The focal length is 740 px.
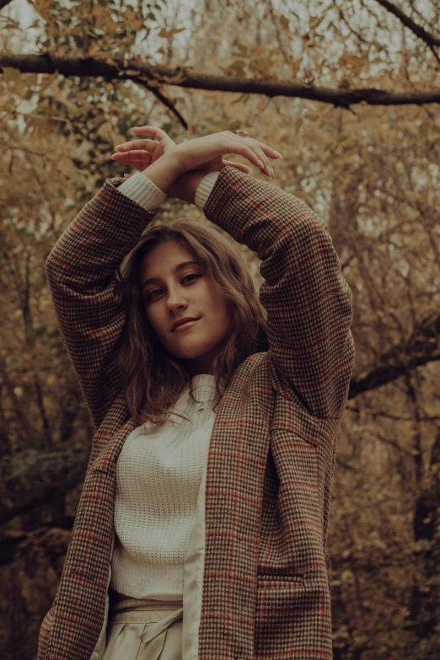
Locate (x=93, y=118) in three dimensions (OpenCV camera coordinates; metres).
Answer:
(-0.55, -0.92, 3.21)

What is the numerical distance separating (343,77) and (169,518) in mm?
1827

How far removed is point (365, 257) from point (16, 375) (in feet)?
8.06

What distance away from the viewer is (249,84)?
257 cm

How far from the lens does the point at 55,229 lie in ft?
14.7

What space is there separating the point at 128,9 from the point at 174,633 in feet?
6.80

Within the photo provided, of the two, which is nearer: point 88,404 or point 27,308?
point 88,404

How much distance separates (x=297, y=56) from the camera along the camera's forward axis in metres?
3.67

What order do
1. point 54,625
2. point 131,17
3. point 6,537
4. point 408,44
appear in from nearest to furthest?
point 54,625 → point 131,17 → point 408,44 → point 6,537

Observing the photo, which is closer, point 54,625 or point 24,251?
point 54,625

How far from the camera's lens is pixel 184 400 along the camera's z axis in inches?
66.8

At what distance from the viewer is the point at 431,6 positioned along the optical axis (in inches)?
118

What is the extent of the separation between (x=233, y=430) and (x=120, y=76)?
5.04 ft

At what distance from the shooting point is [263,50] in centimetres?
256

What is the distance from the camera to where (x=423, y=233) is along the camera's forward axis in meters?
4.42

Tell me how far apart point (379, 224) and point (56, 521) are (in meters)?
2.71

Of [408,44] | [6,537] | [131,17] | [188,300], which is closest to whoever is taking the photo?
[188,300]

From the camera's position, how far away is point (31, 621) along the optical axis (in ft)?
17.0

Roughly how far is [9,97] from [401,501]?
11.2ft

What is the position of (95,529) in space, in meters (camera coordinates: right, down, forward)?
(-0.25, 0.40, 1.47)

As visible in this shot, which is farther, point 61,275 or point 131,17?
point 131,17

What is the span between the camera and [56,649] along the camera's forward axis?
4.60ft

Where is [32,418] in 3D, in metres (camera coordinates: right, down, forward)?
(-1.33, 0.63, 5.25)
